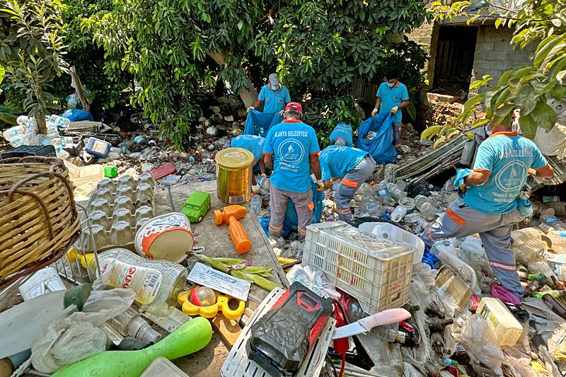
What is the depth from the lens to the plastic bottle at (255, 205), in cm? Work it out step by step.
Opposite edges: (257, 194), (257, 215)
Real size parallel to the image plane ≈ 29.0 cm
Size in pixels = 215 - 194 = 21 px
Focal length ≈ 360 px
Depth = focal length * real size / size in pixels = 360 * 29.0 / 21 = 497.1 cm
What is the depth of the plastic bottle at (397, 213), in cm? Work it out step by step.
Opposite edges: (403, 206), (392, 221)
Real size parallel to the image plane ≈ 24.3 cm
Size in pixels = sqrt((403 - 392)^2 + (221 - 206)^2) = 19 px
Depth = focal length * real size / size in pixels = 360 * 24.3 / 19 = 460.4 cm
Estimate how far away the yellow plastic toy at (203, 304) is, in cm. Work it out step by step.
Opposite edges: (177, 299), (245, 307)
Real size parallel to the image plane ≈ 29.6 cm
Size in pixels = sqrt((245 - 177)^2 + (307 - 299)^2) = 68 px
Depth = focal length * real size / size in pixels = 360 * 29.6 / 68 = 156.7 cm
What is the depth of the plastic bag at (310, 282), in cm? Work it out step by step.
Opposite edges: (286, 273), (340, 295)
Real size parallel to the image plane ≈ 36.3 cm
Size in pixels = sqrt((340 - 286)^2 + (295 - 273)^2) = 58 px
Depth = focal length * real size / size in pixels = 360 * 36.3 / 58 = 225.3 cm
